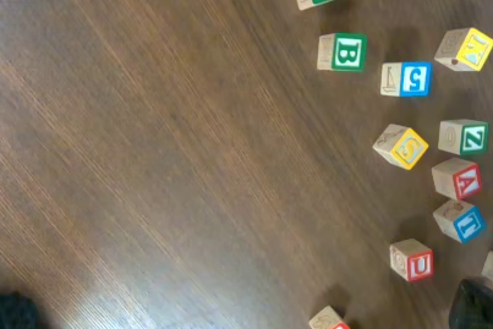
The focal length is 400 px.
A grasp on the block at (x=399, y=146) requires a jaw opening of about 1.6 inches.
